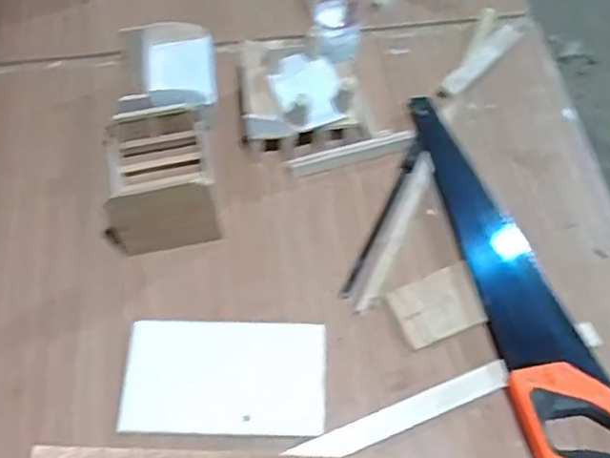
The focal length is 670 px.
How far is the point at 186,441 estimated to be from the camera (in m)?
0.685

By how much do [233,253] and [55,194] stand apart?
0.811ft

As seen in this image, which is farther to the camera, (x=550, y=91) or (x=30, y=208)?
(x=550, y=91)

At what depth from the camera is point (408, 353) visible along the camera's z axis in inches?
29.16

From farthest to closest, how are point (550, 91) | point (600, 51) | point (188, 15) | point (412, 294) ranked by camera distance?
point (600, 51) → point (188, 15) → point (550, 91) → point (412, 294)

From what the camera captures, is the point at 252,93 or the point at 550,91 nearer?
the point at 252,93

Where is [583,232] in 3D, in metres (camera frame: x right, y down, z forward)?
(0.340, 0.004, 0.827)

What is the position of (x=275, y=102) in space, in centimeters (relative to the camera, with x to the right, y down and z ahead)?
(-3.7, -16.1, 85.5)

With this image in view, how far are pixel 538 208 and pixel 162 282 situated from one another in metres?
0.476

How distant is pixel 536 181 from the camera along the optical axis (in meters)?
0.876

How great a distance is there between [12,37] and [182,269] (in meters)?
0.506

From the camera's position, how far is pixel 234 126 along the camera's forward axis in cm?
88.1

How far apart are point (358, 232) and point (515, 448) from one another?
0.293 metres

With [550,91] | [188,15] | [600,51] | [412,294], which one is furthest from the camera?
[600,51]

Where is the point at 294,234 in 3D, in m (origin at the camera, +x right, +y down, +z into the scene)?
(-0.013, 0.006, 0.816)

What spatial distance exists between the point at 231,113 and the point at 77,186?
0.220m

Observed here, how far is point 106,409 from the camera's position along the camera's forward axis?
69.8 cm

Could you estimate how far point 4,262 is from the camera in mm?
803

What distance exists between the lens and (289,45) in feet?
2.820

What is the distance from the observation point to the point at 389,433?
69.3 cm

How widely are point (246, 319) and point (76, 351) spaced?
0.631 feet

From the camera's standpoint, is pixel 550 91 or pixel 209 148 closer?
pixel 209 148

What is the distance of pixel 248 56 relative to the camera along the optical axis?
839 mm
